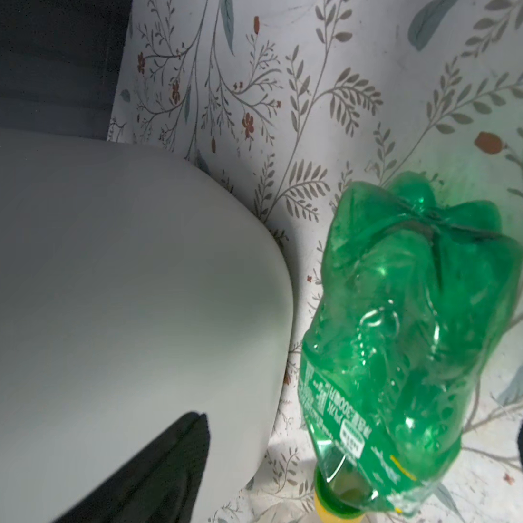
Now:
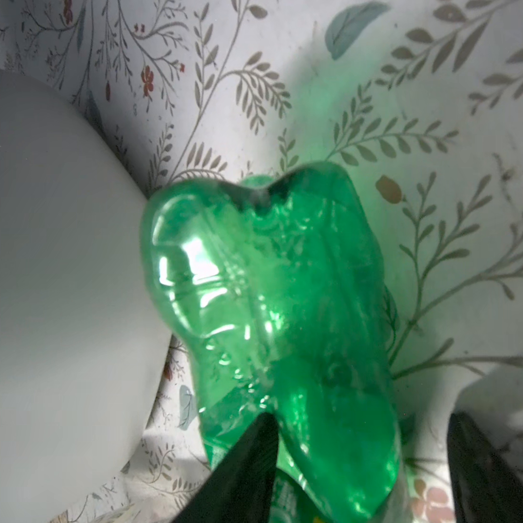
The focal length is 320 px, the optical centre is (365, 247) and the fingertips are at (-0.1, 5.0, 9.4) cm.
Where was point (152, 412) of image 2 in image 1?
[275, 420]
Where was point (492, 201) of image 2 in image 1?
out of view
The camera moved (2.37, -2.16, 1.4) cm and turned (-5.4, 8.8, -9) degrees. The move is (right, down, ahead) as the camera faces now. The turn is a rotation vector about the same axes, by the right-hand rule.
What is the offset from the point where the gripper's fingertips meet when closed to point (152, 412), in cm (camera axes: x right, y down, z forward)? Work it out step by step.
Same point in image 1: (275, 420)
Lens distortion: small
Without the rotation = (275, 420) rotated by (5.4, -8.8, 9) degrees = (200, 372)
Shift in x = 200 − 152 = 48 px
Pixels from centre = 200 − 365 = -165 px
Depth = (focal length × move right − pixels from centre × move ahead) ÷ shift = (320 × 2.37 − (-165) × 1.4) ÷ 48 = (758.4 − (-231)) ÷ 48 = 989.4 ÷ 48 = 20.6 cm
Right of the camera ≈ -13.7 cm
Down from the camera ≈ 9.9 cm
From the fingertips = (right, down, depth) − fingertips = (-13.7, 9.9, 20.6) − (-0.1, 5.0, 9.4) = (-13.6, 4.9, 11.2) cm
Between the fingers? no
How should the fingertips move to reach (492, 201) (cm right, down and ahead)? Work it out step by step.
Same point in image 1: out of view, so can't triangulate
Depth ≈ 8.2 cm
Right of the camera = (x − centre x) × depth ÷ focal length = (492 − 365) × 8.2 ÷ 320 = 3.3 cm
Down from the camera = (y − centre y) × depth ÷ focal length = (201 − 247) × 8.2 ÷ 320 = -1.2 cm
From the fingertips = (right, down, depth) − fingertips = (3.3, -1.2, 8.2) − (-0.1, 5.0, 9.4) = (3.4, -6.2, -1.2) cm
Between the fingers? no
